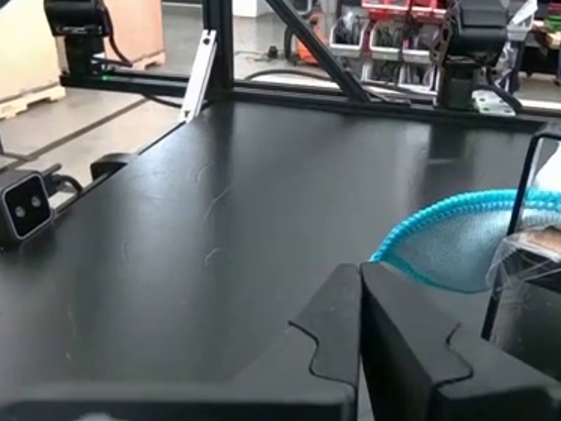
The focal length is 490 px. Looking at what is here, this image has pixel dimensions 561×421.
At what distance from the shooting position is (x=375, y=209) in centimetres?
45.9

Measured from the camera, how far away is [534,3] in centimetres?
200.9

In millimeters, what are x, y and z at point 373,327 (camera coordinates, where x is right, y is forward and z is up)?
(16, 84, -20)

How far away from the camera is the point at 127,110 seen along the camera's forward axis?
3290mm

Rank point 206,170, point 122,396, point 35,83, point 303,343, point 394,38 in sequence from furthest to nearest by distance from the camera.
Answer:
point 35,83, point 394,38, point 206,170, point 303,343, point 122,396

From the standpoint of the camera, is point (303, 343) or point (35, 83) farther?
point (35, 83)

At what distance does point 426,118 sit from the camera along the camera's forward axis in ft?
2.273

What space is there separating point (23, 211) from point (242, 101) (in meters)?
0.428

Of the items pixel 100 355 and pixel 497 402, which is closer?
pixel 497 402

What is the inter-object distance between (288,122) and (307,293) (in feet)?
1.232

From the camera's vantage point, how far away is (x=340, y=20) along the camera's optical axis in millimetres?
2349

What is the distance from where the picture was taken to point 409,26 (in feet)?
7.097

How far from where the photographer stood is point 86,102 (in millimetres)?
3434

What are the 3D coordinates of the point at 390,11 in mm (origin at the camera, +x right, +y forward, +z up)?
(504, 2169, 913)

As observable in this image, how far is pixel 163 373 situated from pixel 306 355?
0.243m

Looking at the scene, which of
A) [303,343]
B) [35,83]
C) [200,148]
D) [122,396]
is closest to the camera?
[122,396]

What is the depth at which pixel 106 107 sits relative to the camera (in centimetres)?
338.4

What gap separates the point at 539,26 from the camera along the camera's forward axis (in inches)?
95.10

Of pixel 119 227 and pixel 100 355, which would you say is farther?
pixel 119 227

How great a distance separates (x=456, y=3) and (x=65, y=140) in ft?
8.535

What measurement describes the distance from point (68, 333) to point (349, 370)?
0.964 feet

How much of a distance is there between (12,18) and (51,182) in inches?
113.52

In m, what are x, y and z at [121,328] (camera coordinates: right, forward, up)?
(-0.101, 0.317, -0.075)
